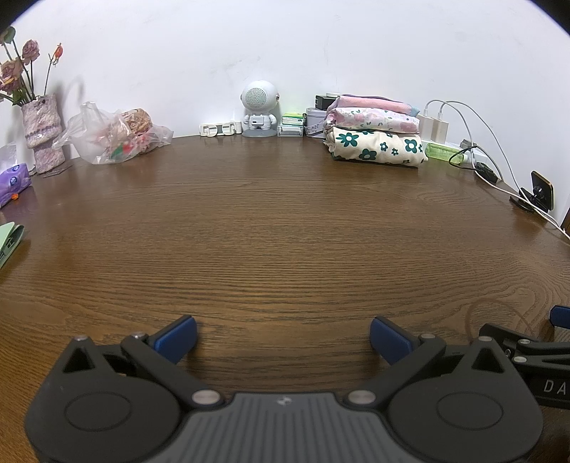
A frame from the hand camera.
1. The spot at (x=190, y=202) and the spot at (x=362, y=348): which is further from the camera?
the spot at (x=190, y=202)
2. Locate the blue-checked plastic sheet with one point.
not in the image
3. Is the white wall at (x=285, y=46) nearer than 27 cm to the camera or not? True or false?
false
